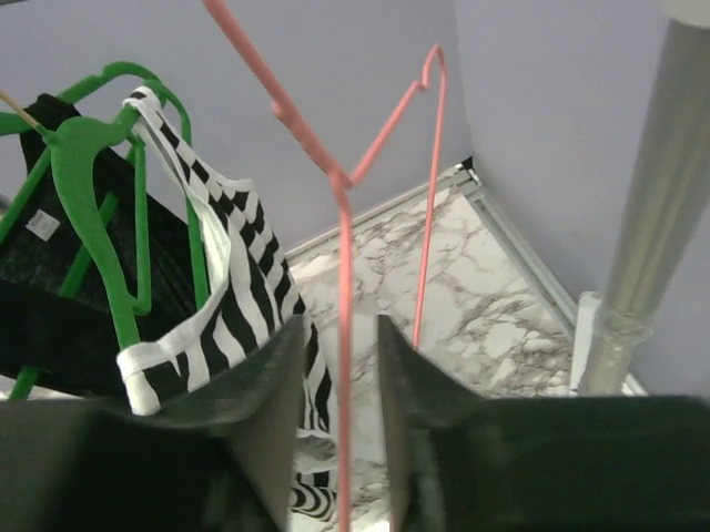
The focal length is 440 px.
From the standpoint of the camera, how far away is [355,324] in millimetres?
651

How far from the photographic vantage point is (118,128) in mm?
285

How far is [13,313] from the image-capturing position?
31.3 cm

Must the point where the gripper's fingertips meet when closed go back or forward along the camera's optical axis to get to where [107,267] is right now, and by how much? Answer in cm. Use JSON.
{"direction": "forward", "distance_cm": 6.5}

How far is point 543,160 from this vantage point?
0.527 m

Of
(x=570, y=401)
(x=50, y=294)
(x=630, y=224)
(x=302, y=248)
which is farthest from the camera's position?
(x=302, y=248)

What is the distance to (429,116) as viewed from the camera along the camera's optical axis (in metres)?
0.663

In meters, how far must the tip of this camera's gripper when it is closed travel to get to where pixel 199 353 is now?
0.134

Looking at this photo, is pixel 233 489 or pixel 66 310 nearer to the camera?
pixel 233 489

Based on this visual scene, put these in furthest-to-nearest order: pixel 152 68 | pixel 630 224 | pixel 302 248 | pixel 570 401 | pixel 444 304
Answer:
pixel 302 248 → pixel 444 304 → pixel 152 68 → pixel 630 224 → pixel 570 401

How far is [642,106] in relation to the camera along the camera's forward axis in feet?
1.113

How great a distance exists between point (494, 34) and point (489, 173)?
9.87 inches

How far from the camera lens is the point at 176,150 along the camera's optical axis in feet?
1.145

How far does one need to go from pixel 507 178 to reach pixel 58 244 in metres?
0.566

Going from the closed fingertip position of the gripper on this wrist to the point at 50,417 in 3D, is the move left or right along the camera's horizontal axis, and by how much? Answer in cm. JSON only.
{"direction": "left", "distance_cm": 1.8}

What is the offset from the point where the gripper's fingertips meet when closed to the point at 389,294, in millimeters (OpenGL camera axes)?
(54, -20, -512)

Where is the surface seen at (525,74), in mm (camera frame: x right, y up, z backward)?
(183, 212, -472)

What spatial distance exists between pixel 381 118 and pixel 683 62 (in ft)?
1.892

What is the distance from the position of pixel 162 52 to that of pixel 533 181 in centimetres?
47.6

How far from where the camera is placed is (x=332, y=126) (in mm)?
620

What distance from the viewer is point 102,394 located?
0.379 metres

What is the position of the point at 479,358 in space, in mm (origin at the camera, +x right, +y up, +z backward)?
(160, -119, -571)

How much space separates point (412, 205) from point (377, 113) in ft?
0.563

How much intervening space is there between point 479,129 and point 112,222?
1.702 feet

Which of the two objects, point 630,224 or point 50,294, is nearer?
point 630,224

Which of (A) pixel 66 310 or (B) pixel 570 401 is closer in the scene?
(B) pixel 570 401

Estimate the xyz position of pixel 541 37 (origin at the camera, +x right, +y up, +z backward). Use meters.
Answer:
(0.177, 0.223, -0.415)
